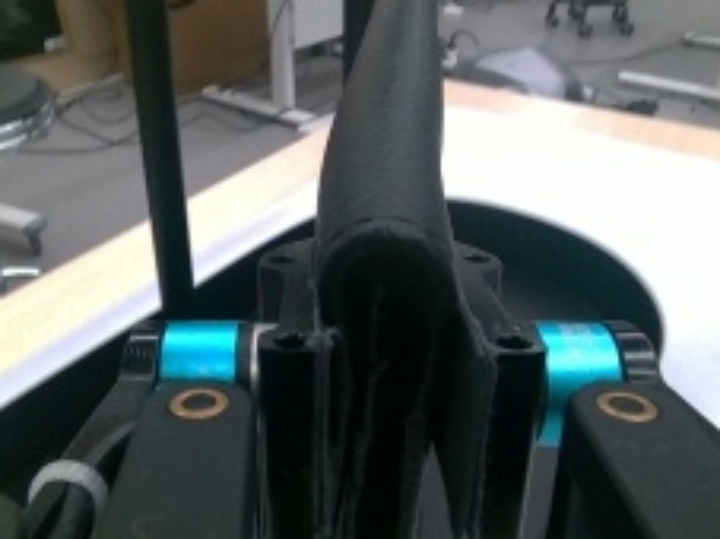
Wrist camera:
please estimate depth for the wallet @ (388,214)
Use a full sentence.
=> From the viewpoint of this photo, the wallet @ (388,214) is 9cm away.
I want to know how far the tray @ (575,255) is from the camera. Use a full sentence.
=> From where the picture was taken, the tray @ (575,255) is about 30cm away.
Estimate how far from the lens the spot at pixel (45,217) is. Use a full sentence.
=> The distance between the lens and the spot at pixel (45,217) is 176cm.
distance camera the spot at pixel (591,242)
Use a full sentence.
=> The camera's distance to the spot at pixel (591,242) comes out to 29cm.
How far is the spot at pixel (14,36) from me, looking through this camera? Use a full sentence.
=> The distance between the lens and the spot at pixel (14,36) is 241cm.
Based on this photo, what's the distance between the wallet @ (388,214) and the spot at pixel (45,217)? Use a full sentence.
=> Measured point to point, the wallet @ (388,214) and the spot at pixel (45,217) are 187cm apart.
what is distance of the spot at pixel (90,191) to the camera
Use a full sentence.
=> Measured from the camera, the spot at pixel (90,191) is 189cm away.
